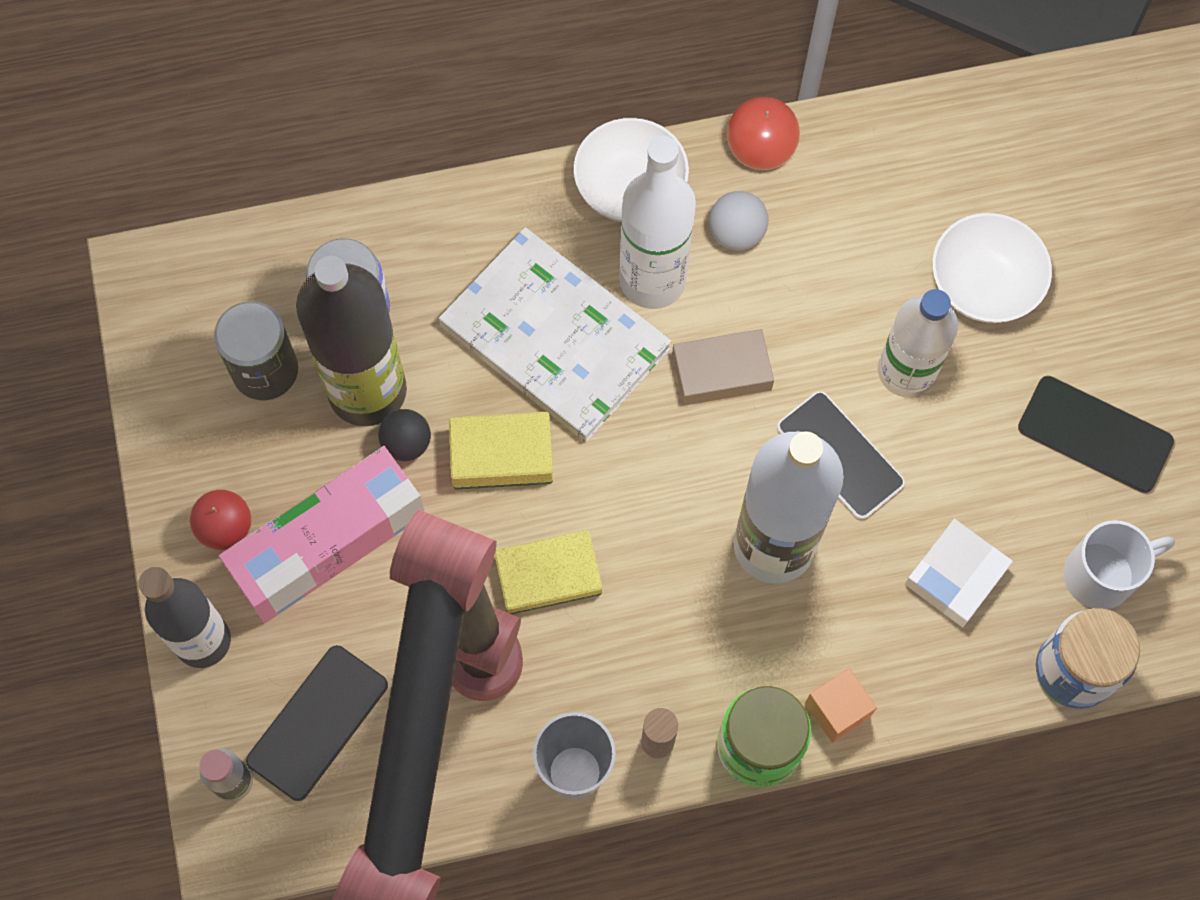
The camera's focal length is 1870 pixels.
Depth reading at the ball at (x=738, y=220) in meters? Answer: 2.06
In this picture, how far from the camera is the sponge at (x=500, y=450) in meters? Answer: 2.00
Tell me the distance between the camera and the surface at (x=290, y=661). In meters, please. Answer: 1.96
